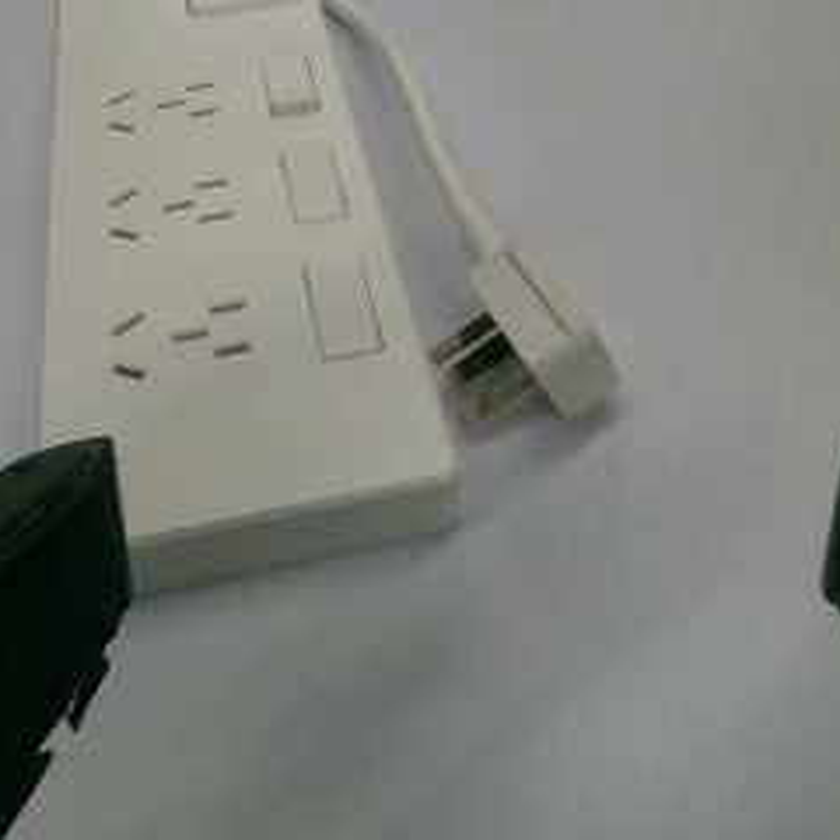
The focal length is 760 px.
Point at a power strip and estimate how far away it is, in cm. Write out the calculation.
Position in the image: (232, 341)
Edge pixels: (50, 310), (385, 235)
Size in the image = sqrt((385 - 50)^2 + (310 - 235)^2) = 343 px
Real size ≈ 8.3 cm
Distance from the camera = focal length * real size / size in the image = 760 * 8.3 / 343 = 18.4 cm
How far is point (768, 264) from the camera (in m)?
0.215
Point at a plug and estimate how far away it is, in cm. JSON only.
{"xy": [533, 348], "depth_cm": 16.3}
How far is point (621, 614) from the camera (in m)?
0.163
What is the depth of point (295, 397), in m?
0.165
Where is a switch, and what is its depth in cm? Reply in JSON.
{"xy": [309, 169], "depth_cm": 20.4}
